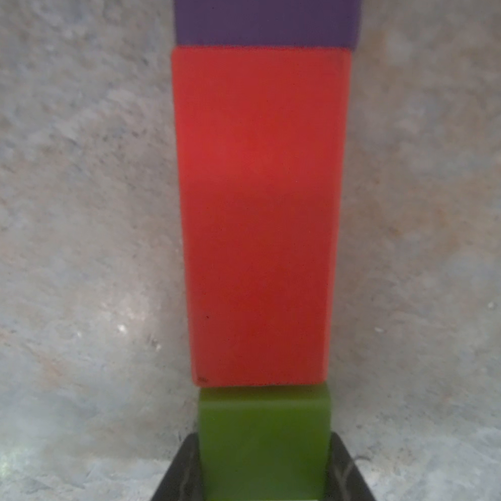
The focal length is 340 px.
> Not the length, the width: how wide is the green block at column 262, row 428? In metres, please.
0.029
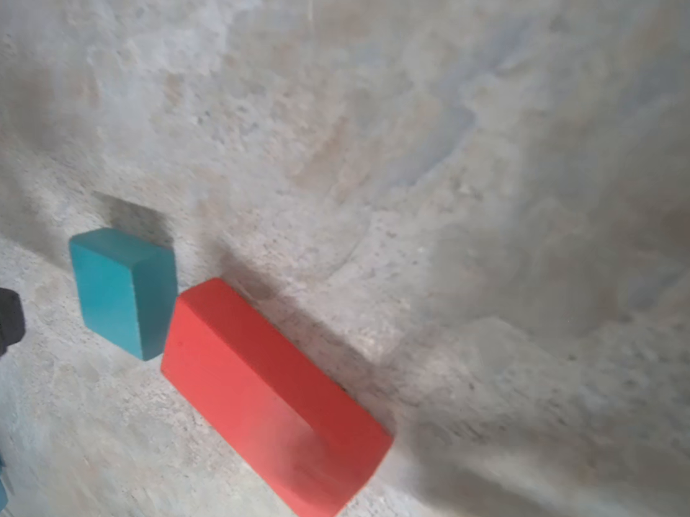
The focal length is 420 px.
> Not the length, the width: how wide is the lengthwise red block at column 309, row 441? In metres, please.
0.030
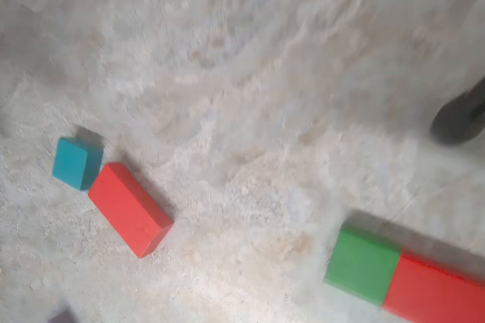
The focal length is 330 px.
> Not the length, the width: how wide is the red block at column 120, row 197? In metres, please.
0.034
